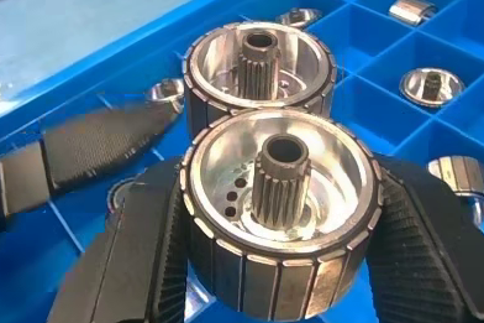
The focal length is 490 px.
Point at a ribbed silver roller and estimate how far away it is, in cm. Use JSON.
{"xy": [277, 261], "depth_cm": 7.4}
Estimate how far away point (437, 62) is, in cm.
28.0
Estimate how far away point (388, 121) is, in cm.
26.1
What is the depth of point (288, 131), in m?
0.10
